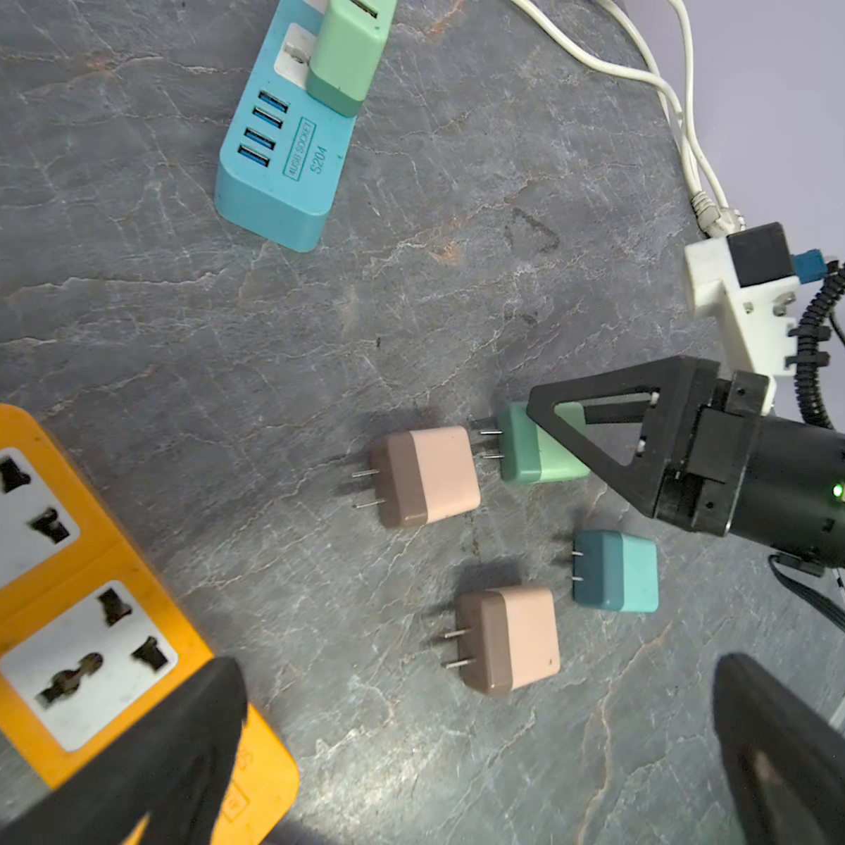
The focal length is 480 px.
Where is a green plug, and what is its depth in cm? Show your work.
Position in the image: (354, 30)
Endpoints: (316, 41), (379, 60)
Span in the image = sqrt((379 - 316)**2 + (60 - 41)**2) = 66 px
Physical span ~ 2.8 cm
Depth = focal length * physical span / span in the image = 480 * 2.8 / 66 = 20.4 cm
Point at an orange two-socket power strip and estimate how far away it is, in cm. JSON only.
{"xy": [6, 588], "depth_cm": 14.1}
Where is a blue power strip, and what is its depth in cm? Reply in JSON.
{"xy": [288, 136], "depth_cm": 22.1}
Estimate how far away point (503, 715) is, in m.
0.243
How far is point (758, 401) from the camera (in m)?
0.187
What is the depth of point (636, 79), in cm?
44.1
